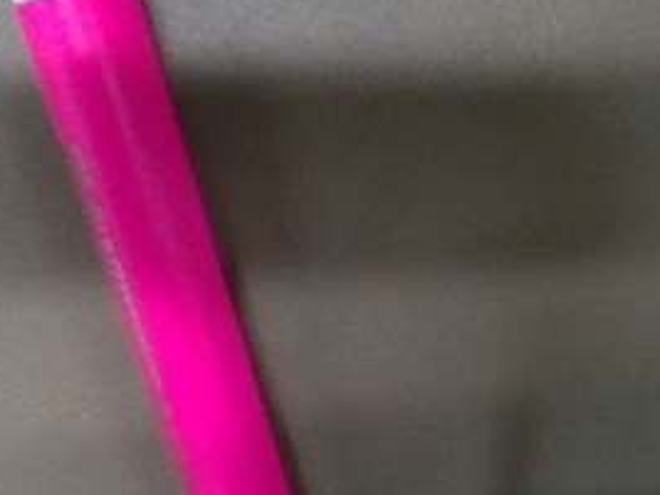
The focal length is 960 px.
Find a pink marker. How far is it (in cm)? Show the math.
Pixel: (169, 347)
Edge pixels: (145, 376), (246, 343)
Size in the image = sqrt((246 - 145)^2 + (376 - 343)^2) = 106 px
Actual size ≈ 1.5 cm
Distance = focal length * actual size / size in the image = 960 * 1.5 / 106 = 13.6 cm
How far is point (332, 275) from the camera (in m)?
0.15
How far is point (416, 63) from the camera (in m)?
0.14
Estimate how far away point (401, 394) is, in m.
0.15
